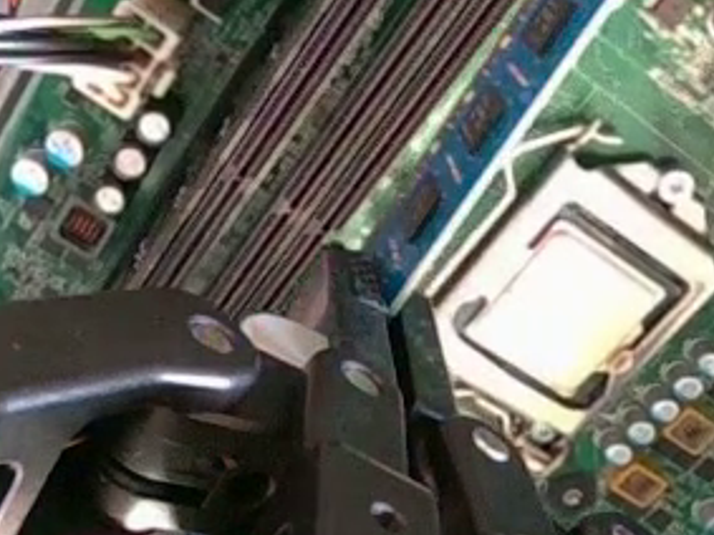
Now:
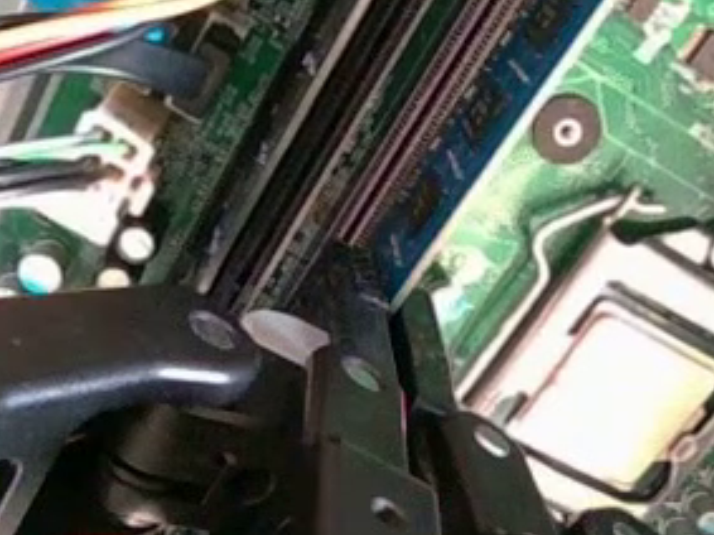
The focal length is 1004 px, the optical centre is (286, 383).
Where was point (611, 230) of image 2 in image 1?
[573, 156]
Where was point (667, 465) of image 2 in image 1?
[605, 376]
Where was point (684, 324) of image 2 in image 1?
[631, 248]
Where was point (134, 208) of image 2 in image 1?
[157, 91]
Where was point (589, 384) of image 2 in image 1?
[542, 294]
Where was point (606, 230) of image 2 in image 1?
[569, 156]
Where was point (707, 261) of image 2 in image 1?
[655, 192]
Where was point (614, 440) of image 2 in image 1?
[559, 348]
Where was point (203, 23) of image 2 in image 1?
out of view
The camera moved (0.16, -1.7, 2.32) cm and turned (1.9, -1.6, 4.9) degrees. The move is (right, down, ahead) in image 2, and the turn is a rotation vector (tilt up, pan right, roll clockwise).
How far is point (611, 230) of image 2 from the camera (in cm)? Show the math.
In image 1: (573, 156)
Lens distortion: small
With the camera's turn undone = (573, 156) rotated by (-1.9, 1.6, -4.9) degrees = (582, 164)
Disparity in y = 164 - 230 = -66 px
Pixels from centre = 164 - 383 = -219 px
Depth = (focal length * move down - pixels from centre * move ahead) / disparity = (1004 * (-1.7) - (-219) * 2.32) / (-66) = (-1706.8 - (-508.08)) / (-66) = -1198.72 / (-66) = 18.2 cm
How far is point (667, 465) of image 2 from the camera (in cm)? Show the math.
In image 1: (605, 376)
Lens distortion: small
With the camera's turn undone = (605, 376) rotated by (-1.9, 1.6, -4.9) degrees = (636, 381)
Disparity in y = 381 - 465 = -84 px
Pixels from centre = 381 - 383 = -2 px
Depth = (focal length * move down - pixels from centre * move ahead) / disparity = (1004 * (-1.7) - (-2) * 2.32) / (-84) = (-1706.8 - (-4.64)) / (-84) = -1702.16 / (-84) = 20.3 cm
